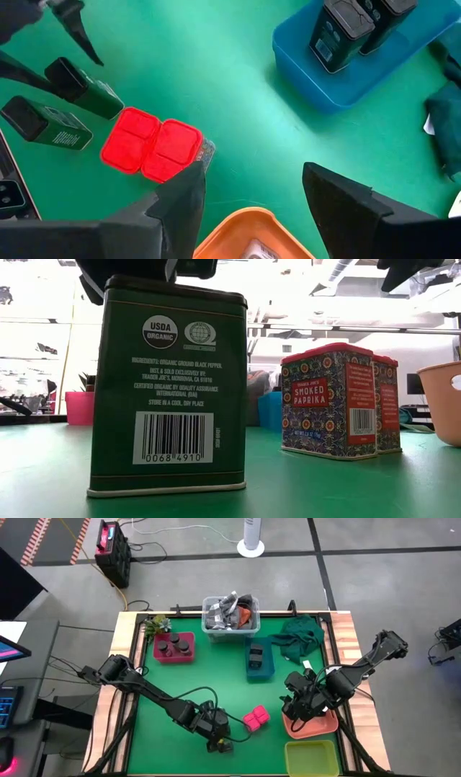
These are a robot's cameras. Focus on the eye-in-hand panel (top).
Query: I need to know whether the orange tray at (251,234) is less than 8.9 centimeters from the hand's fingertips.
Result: No.
